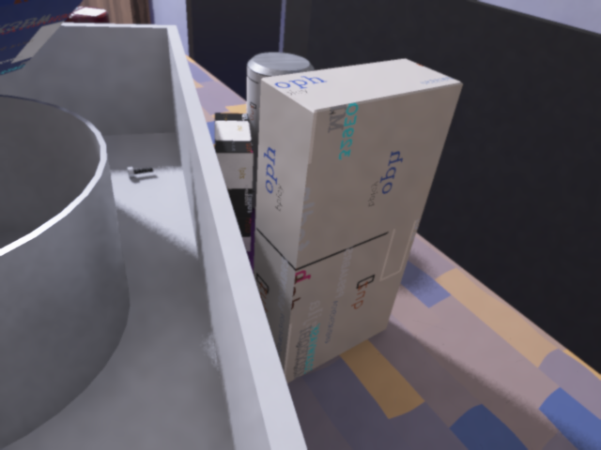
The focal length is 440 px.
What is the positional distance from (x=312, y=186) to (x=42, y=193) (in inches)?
9.77

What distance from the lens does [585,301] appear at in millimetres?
572

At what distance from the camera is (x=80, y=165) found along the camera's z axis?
304mm

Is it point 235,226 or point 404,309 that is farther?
point 404,309

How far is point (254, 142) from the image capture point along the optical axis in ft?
1.223

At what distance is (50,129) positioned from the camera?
30.0cm

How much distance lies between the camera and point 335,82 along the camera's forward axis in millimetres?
192

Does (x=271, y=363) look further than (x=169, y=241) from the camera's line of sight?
No

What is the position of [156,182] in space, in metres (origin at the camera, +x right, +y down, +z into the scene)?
(-0.142, -0.042, 0.437)

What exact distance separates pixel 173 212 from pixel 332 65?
0.581m

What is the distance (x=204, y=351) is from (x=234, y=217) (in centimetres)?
11.9

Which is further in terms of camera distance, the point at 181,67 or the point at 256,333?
the point at 181,67

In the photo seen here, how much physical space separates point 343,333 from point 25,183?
0.257 meters

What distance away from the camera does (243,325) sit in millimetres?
156

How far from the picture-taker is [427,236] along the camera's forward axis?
30.55 inches

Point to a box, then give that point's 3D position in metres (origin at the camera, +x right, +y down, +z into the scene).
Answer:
[236,166], at (-0.046, -0.042, 0.318)

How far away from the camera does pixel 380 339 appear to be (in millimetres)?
309

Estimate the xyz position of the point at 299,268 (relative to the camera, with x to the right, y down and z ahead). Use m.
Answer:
(-0.001, 0.021, 0.214)
